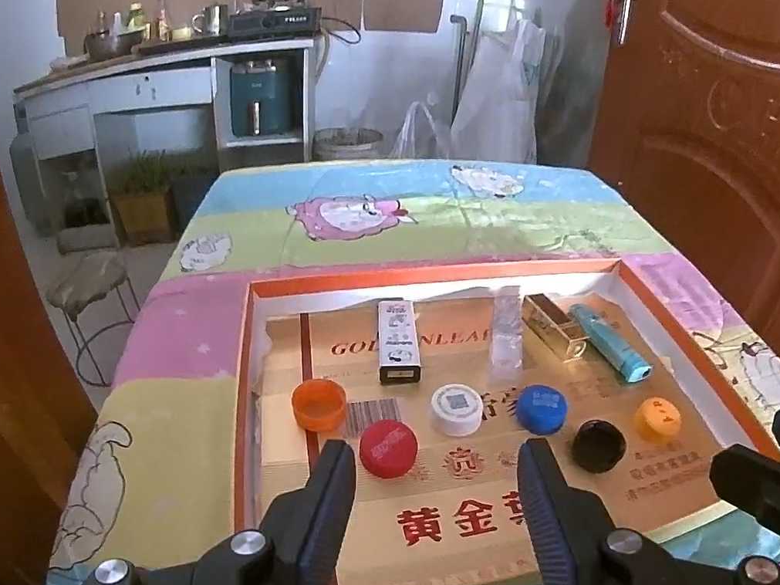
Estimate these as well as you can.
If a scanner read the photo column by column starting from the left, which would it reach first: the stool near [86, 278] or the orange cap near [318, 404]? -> The stool
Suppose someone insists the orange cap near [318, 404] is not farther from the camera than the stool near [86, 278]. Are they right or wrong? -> Right
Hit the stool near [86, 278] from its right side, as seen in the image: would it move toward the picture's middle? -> No
